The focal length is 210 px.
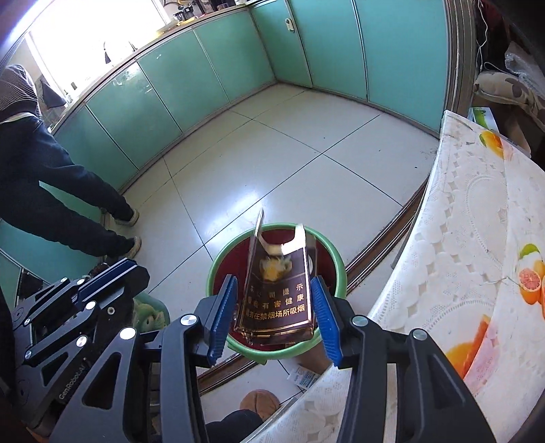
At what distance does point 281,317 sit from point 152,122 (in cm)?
147.7

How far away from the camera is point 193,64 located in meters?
0.97

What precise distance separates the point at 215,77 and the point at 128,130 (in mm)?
686

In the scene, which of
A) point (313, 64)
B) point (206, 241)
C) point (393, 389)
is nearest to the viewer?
point (393, 389)

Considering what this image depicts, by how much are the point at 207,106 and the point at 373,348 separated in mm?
1575

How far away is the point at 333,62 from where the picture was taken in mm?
828

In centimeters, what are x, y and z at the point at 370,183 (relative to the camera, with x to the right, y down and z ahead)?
(34.7, -16.7, 67.6)

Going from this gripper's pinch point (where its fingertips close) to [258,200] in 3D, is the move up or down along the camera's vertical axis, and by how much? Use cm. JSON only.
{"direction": "up", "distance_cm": 14.7}

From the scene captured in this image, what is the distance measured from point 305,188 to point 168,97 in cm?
110.4

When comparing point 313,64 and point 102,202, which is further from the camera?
point 313,64

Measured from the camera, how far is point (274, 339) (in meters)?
0.10

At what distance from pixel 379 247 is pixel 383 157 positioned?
39.5cm

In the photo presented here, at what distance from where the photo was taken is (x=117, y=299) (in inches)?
3.48

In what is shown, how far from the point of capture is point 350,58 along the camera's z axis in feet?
2.40

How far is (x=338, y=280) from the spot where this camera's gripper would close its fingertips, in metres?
0.19

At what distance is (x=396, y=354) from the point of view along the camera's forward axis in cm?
6.1

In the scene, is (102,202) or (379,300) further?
(102,202)

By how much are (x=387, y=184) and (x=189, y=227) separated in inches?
31.27

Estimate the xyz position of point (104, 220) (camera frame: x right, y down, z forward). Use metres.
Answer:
(-1.247, -0.073, 1.177)

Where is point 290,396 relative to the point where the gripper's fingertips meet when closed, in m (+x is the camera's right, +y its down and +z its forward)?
(0.045, 0.399, 0.293)

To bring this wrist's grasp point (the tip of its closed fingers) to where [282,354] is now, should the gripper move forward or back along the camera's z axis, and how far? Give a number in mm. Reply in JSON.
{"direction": "forward", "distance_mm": 136}

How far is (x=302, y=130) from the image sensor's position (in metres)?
0.94

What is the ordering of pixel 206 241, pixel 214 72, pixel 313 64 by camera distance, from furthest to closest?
pixel 214 72 > pixel 313 64 > pixel 206 241

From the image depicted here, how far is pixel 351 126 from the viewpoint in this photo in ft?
2.83

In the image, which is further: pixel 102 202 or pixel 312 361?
pixel 102 202

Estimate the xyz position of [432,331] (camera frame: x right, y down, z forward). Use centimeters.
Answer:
(9.1, 5.8, 8.4)

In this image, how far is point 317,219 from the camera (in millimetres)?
671
